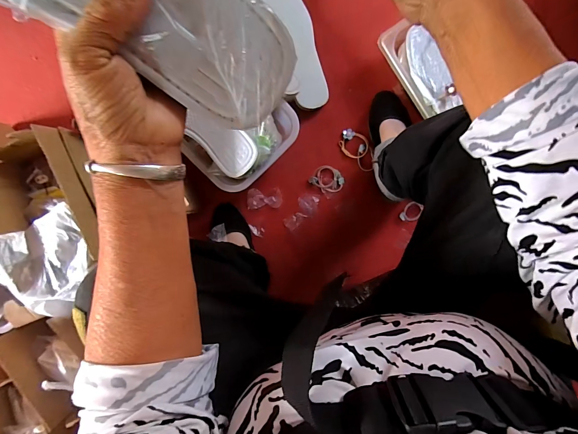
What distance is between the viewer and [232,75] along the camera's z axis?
0.636 feet

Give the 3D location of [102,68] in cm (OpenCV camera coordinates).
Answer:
(-10.1, -8.0, 16.6)

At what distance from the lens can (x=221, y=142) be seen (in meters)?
0.563

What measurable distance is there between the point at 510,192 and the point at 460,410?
150 millimetres

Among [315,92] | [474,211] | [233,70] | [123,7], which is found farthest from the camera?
[315,92]

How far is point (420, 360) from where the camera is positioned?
0.691ft

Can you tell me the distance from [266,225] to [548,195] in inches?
21.38

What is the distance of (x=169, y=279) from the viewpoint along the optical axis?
22.4 cm

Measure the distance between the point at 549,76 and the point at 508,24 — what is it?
1.50 inches

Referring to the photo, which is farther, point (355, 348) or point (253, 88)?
point (355, 348)

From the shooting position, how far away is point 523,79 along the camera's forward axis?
18.4 cm

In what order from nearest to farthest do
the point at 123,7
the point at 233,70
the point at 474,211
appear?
the point at 123,7, the point at 233,70, the point at 474,211

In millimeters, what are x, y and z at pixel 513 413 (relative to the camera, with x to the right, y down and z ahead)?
(129, 113, 176)

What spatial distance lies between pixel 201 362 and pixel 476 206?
0.270m

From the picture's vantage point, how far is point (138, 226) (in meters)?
0.204

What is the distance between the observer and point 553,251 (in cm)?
21.2

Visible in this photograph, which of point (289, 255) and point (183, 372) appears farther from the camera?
point (289, 255)

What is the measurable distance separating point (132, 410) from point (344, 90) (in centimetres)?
65.5

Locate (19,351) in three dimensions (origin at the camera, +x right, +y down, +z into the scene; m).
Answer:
(-0.504, 0.252, 0.572)

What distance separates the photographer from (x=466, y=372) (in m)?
0.207

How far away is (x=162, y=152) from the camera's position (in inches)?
8.10

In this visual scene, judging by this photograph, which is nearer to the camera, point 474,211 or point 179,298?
point 179,298

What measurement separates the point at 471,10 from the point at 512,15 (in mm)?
22
